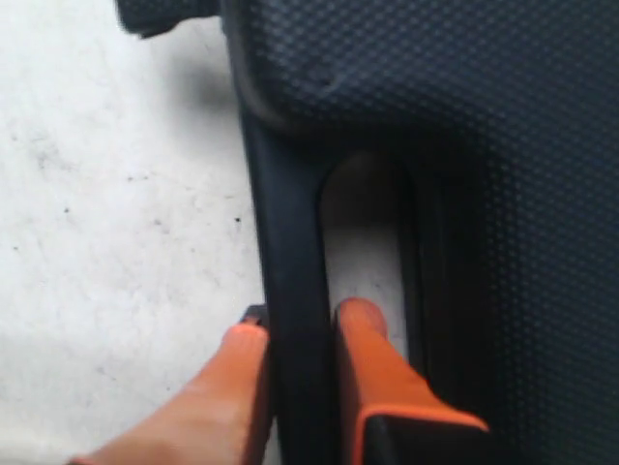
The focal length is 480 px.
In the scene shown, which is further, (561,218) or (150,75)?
(150,75)

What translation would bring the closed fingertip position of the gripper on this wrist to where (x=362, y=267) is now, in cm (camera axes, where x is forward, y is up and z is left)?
(2.0, 1.5, -1.6)

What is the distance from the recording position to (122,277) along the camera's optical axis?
140 millimetres

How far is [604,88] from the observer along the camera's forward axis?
0.286 ft

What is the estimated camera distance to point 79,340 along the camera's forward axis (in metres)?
0.141

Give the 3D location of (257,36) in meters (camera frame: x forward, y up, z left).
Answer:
(0.076, 0.028, 0.008)

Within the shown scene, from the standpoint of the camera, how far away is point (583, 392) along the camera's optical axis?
3.76 inches

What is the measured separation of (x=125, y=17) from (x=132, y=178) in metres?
0.049

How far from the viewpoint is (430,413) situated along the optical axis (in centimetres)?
6.7

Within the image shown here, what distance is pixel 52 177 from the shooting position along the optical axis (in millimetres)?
136

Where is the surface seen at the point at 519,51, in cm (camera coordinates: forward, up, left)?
(8.4, 2.8, -3.7)

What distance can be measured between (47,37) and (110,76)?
0.063 ft

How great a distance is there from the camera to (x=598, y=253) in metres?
0.091

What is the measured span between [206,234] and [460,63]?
87 millimetres

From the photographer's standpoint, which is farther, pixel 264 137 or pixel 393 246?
pixel 393 246

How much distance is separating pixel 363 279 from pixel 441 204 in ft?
0.171

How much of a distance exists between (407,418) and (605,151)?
0.061 metres

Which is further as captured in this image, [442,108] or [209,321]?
[209,321]

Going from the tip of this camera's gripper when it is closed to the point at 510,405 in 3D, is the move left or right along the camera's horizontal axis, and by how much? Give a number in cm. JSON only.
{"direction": "right", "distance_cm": 4.1}

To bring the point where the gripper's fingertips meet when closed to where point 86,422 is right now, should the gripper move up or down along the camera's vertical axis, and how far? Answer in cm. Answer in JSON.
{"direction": "down", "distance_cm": 3.1}

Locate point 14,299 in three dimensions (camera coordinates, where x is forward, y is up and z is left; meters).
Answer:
(0.138, -0.026, 0.084)

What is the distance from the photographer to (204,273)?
0.142 meters

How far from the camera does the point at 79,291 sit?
0.139 metres

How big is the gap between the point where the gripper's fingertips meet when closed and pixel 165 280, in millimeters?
48
